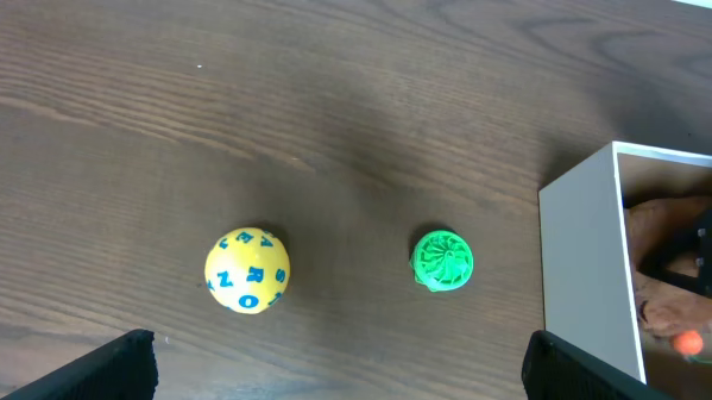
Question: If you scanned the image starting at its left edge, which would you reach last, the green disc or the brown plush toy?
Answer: the brown plush toy

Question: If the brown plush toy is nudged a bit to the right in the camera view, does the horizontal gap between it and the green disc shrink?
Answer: no

